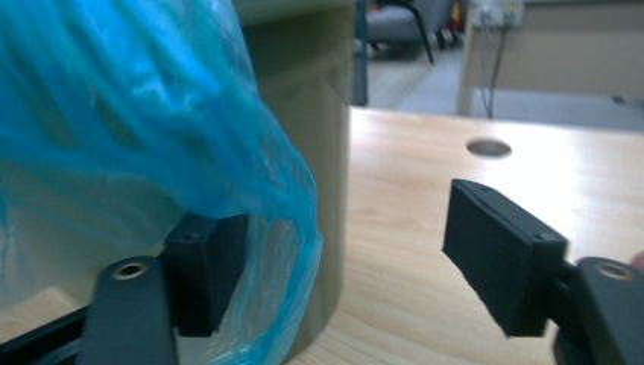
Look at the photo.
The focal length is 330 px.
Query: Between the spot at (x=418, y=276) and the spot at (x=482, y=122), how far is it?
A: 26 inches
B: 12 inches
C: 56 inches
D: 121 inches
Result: B
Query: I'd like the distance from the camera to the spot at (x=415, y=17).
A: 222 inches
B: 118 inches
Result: B
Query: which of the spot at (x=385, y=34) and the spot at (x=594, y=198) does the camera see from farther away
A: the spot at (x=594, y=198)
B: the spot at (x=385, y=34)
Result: B
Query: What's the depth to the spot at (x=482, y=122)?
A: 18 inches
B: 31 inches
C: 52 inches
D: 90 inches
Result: A
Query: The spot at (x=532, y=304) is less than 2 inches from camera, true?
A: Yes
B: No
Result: B
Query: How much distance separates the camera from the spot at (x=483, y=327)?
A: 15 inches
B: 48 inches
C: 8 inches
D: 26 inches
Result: C
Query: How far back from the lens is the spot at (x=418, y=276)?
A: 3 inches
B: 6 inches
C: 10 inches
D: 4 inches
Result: C
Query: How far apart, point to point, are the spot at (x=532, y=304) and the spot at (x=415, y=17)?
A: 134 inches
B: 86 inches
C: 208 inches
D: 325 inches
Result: A
